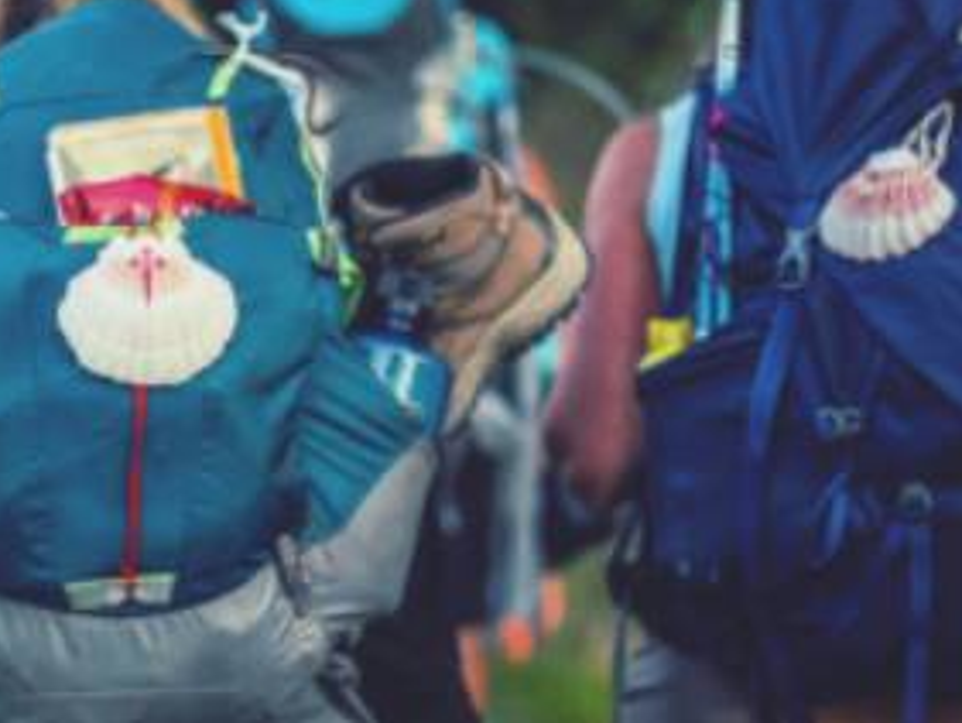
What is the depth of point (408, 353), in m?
5.633
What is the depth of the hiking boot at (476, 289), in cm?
591.8
